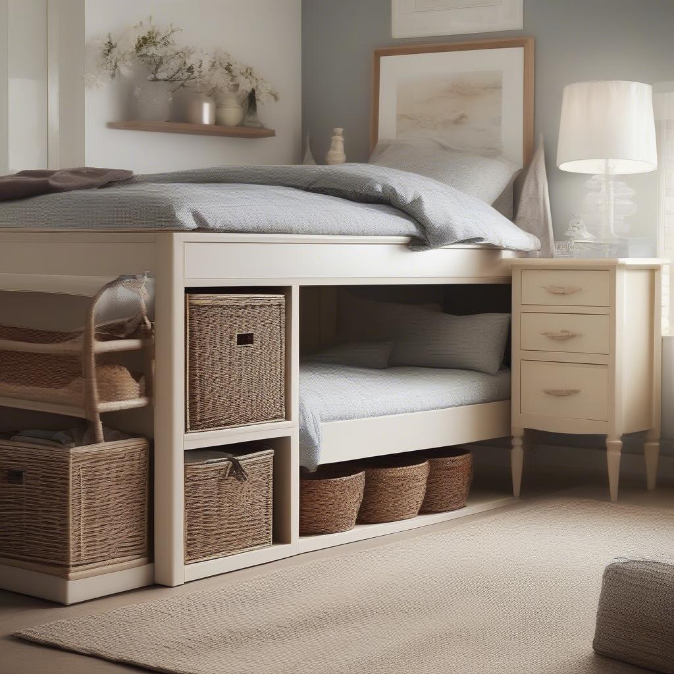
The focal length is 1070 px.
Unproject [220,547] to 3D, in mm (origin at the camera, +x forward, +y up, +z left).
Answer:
(2564, -504, 279)

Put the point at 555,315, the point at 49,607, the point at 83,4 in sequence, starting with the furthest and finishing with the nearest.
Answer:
the point at 83,4 > the point at 555,315 > the point at 49,607

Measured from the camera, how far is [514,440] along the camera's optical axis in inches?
137

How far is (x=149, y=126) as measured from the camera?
4.30 m

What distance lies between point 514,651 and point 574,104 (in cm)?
221

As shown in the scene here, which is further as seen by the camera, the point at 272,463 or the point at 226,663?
the point at 272,463

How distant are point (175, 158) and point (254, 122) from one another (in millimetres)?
387

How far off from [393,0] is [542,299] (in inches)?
68.8

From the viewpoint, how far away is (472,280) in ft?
11.2

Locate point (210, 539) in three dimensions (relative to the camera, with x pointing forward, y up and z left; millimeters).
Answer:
(2539, -479, 298)

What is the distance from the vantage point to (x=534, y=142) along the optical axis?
13.6ft

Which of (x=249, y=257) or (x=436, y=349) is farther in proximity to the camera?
(x=436, y=349)

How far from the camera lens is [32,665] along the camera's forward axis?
191cm

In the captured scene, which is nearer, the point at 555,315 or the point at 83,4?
the point at 555,315

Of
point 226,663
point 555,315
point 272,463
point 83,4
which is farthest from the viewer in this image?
point 83,4

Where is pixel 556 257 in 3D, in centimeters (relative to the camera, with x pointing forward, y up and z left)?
(384, 29, -79)

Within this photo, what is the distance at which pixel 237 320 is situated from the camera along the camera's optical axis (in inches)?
102

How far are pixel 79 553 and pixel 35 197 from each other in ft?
3.19

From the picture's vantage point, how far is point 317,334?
4094 millimetres

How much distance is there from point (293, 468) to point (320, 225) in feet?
2.06

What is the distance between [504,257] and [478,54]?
1.11 meters

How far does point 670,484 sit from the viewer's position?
148 inches

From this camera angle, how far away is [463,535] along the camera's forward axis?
9.58 feet
